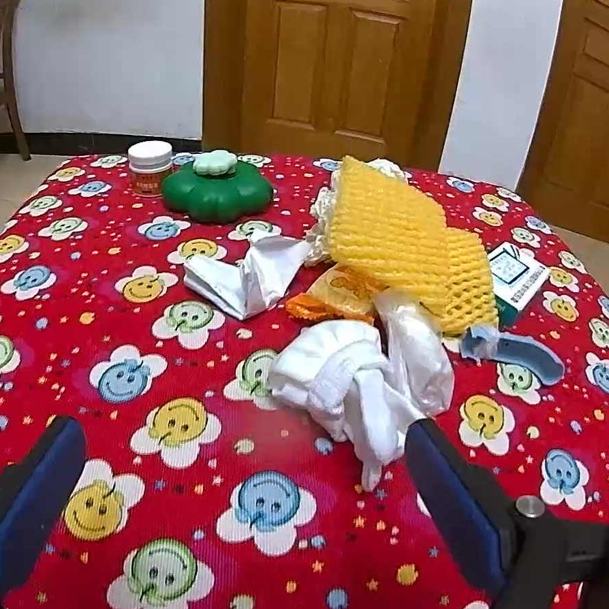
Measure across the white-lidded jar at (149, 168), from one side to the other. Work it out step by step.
Actual size ≈ 3.9 cm
Edges: (129, 168), (172, 168)
Size in pixels = 172 − 129 = 43 px
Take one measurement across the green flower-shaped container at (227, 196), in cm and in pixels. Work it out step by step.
Actual size ≈ 9.4 cm
Edges: (162, 195), (272, 189)
Size in pixels = √((272 − 162)² + (195 − 189)²) = 110 px
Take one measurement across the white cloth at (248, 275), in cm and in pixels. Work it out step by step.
Actual size ≈ 7.2 cm
Edges: (200, 294), (307, 253)
Size in pixels = √((307 − 200)² + (294 − 253)²) = 115 px
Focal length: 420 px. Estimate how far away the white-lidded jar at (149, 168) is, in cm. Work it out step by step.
Distance = focal length × actual size ÷ size in pixels = 420 × 3.9 ÷ 43 = 38.1 cm
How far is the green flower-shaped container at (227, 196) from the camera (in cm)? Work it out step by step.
Distance = focal length × actual size ÷ size in pixels = 420 × 9.4 ÷ 110 = 35.9 cm
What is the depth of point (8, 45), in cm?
145.4
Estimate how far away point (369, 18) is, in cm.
134.4
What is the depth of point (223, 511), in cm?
15.9
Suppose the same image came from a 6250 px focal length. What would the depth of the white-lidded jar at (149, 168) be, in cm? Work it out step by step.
Distance = focal length × actual size ÷ size in pixels = 6250 × 3.9 ÷ 43 = 566.9 cm
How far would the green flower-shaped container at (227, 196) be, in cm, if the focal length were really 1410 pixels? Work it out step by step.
Distance = focal length × actual size ÷ size in pixels = 1410 × 9.4 ÷ 110 = 120.5 cm
